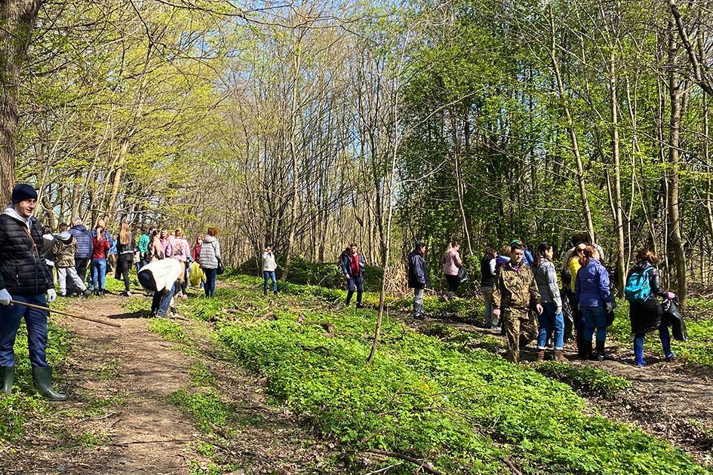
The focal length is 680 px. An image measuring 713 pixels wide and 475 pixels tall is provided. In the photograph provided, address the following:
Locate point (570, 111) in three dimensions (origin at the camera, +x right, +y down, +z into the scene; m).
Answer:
(6.22, -3.69, 20.63)

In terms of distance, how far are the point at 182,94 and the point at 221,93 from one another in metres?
3.85

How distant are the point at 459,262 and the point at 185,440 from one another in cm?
1344

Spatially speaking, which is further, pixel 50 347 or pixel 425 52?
pixel 425 52

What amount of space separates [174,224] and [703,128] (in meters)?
33.1

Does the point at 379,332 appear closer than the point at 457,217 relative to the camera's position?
Yes

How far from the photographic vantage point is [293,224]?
29743 mm

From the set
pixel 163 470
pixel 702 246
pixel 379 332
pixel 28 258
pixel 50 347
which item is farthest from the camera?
pixel 702 246

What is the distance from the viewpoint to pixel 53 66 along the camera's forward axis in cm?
1549

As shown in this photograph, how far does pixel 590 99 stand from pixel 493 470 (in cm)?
1535

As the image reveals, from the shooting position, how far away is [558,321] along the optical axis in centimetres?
1236

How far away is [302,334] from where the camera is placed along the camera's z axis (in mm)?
12861

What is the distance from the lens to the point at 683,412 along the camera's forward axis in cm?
922

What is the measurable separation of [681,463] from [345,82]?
25.1 meters

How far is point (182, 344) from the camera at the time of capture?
35.8ft

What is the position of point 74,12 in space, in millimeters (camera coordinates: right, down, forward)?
(-7037, -5630, 16185)

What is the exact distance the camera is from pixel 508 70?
24.3m

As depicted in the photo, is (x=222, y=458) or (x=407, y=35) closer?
(x=222, y=458)

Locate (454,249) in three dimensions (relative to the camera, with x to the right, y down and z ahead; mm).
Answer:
(2628, 334, 18860)

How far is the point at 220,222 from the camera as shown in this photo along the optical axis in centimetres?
4931

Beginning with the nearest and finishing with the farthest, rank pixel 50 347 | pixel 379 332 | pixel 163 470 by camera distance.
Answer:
pixel 163 470 < pixel 50 347 < pixel 379 332

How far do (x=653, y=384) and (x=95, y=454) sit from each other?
8.40m

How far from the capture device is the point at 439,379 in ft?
31.5
